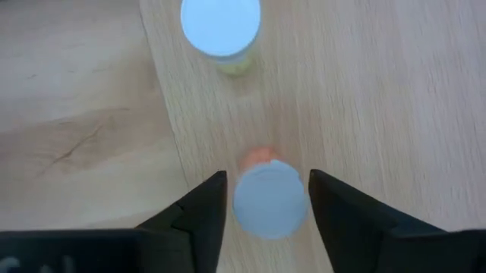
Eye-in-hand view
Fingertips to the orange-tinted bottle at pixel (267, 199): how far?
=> It's 25 mm.
